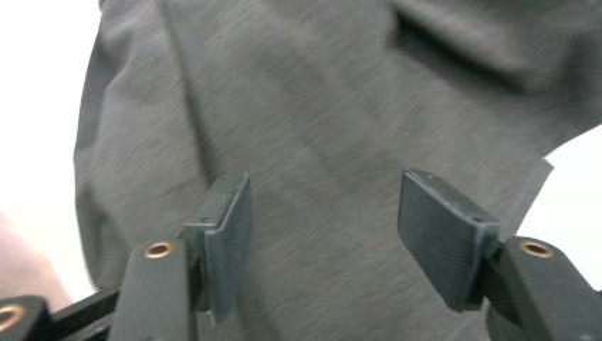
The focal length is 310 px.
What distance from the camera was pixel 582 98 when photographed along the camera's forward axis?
260 millimetres

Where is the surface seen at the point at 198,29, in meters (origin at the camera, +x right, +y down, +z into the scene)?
(-0.086, -0.118, 0.256)

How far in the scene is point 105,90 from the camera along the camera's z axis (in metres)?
0.23

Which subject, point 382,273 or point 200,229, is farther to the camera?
point 382,273

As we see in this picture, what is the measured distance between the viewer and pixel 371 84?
25.1 centimetres

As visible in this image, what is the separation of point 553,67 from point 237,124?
26.5 centimetres

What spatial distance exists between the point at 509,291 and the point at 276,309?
155mm

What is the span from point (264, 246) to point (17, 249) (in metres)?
0.15

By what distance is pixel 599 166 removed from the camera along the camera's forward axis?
25.7cm

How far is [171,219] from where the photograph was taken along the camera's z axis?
0.20 m

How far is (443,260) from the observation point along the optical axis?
0.270 feet

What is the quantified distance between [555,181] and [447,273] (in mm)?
237

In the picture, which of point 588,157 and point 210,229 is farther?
point 588,157

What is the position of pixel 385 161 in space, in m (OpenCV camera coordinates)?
(0.063, -0.007, 0.231)

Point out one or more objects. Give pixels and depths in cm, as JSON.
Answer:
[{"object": "cloth", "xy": [320, 107], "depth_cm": 23.9}]

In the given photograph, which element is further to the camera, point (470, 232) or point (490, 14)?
point (490, 14)

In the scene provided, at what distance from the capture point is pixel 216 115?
0.23 metres

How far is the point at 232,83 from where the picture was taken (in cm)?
23.9
